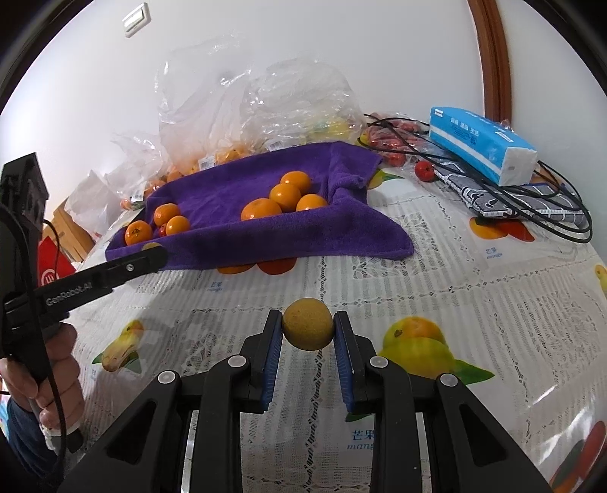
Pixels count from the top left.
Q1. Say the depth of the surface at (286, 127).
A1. 0.328 m

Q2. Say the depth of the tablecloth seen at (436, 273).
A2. 0.156 m

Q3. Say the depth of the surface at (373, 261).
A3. 0.181 m

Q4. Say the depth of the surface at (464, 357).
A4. 0.106 m

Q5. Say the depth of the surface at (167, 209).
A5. 0.286 m

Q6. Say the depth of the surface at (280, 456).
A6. 0.087 m

